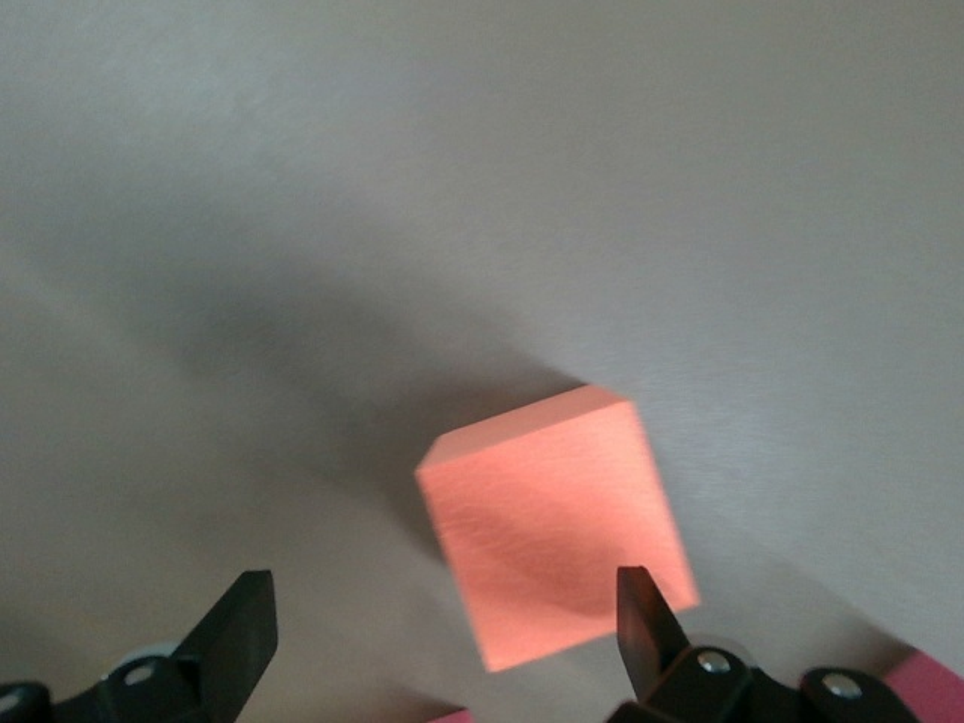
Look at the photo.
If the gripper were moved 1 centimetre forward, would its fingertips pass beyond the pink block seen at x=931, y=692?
No

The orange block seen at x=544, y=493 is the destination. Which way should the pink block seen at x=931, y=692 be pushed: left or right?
left

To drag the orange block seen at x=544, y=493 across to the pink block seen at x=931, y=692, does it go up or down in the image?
down

